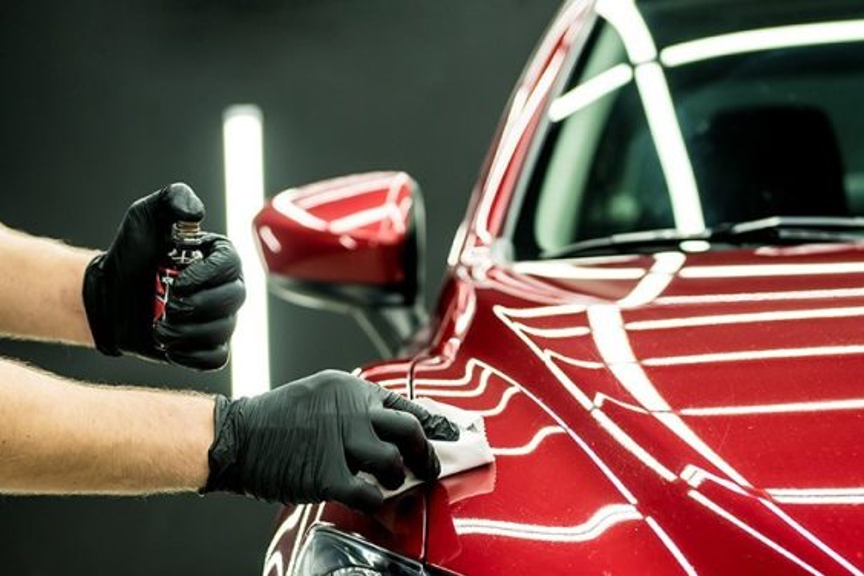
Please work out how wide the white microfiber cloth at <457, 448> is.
0.10 metres
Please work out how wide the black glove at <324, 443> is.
0.12 metres
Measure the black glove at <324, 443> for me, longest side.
0.23 metres
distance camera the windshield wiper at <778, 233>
3.11 metres
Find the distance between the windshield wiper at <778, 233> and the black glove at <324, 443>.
0.92 metres
